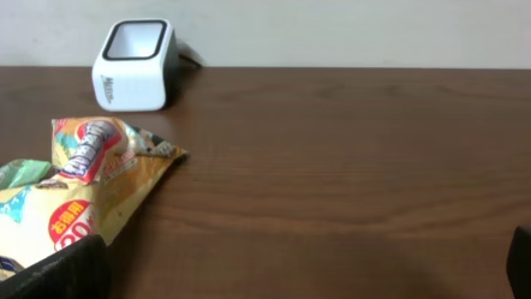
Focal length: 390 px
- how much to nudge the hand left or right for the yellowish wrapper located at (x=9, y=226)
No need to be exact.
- left: 0.17 m
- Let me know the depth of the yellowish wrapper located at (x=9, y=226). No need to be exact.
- ~0.23 m
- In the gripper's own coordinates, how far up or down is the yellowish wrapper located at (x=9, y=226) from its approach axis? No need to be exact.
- down: 0.08 m
